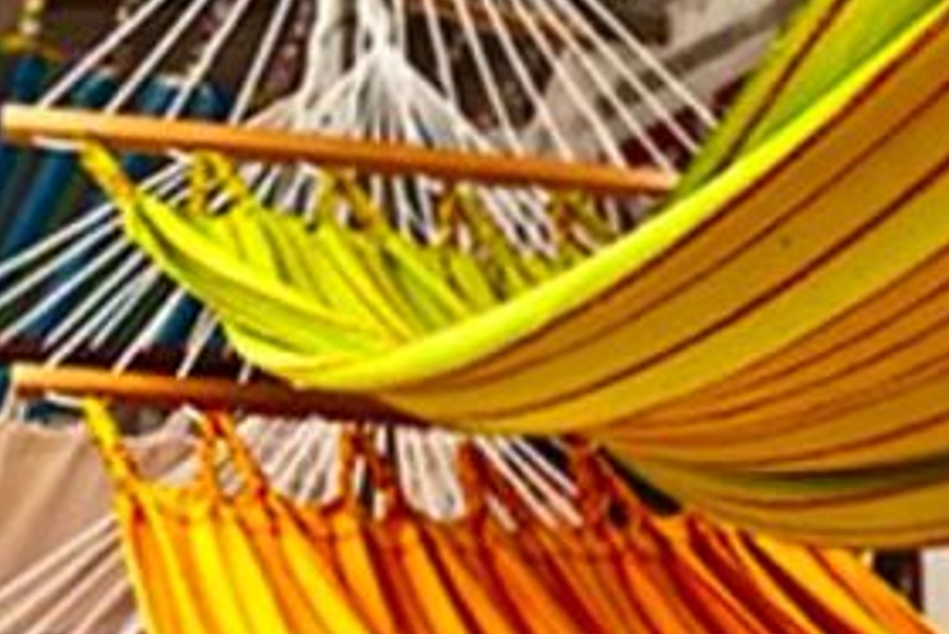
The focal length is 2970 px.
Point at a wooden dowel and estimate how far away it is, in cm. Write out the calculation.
Position in the image: (323, 154)
Edges: (5, 120), (676, 181)
Size in the image = √((676 − 5)² + (181 − 120)²) = 674 px
Physical size ≈ 89.3 cm
Distance from the camera = focal length × physical size ÷ size in the image = 2970 × 89.3 ÷ 674 = 393.5 cm
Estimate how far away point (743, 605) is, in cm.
405.3
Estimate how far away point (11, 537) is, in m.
4.76
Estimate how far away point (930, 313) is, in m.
3.12
